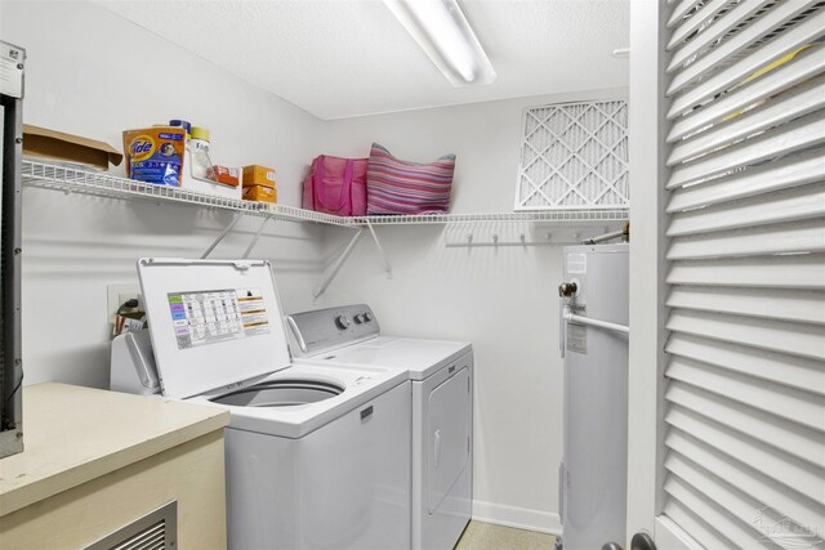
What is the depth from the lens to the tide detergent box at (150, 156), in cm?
180.6
